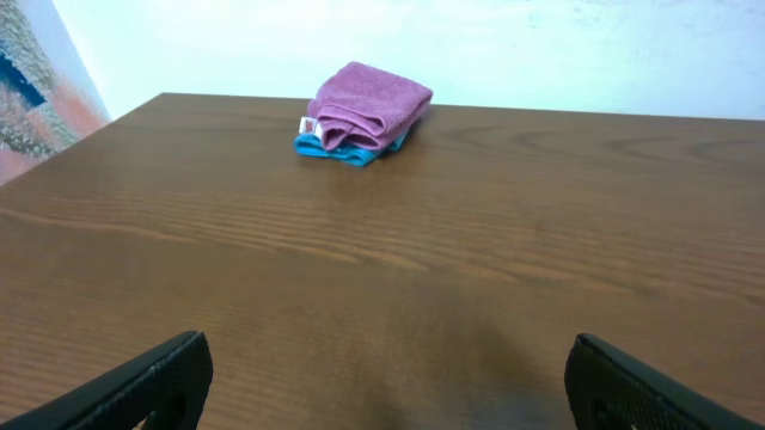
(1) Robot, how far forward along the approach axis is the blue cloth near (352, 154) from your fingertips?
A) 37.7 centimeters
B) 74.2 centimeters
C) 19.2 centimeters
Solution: A) 37.7 centimeters
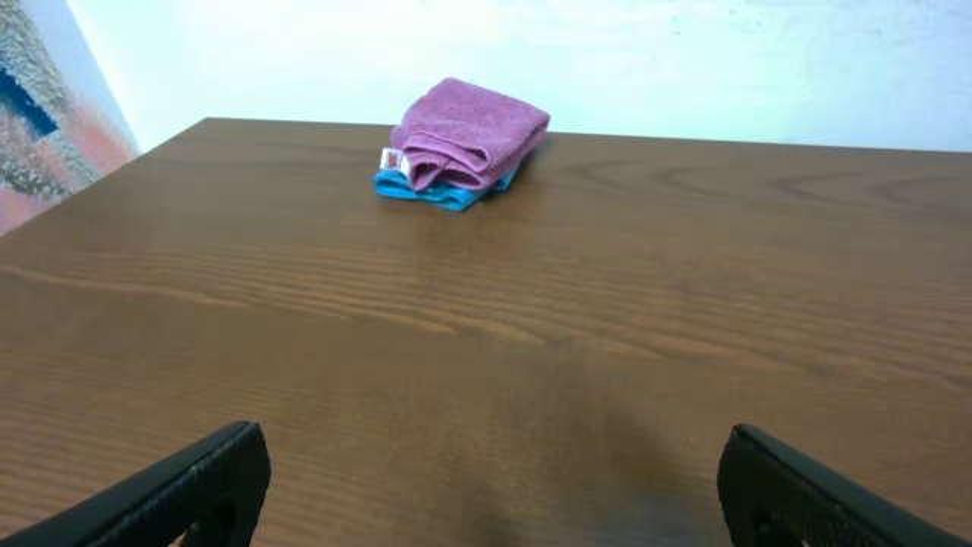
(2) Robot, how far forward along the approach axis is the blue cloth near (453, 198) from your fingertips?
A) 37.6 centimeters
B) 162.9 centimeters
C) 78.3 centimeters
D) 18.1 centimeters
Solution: A) 37.6 centimeters
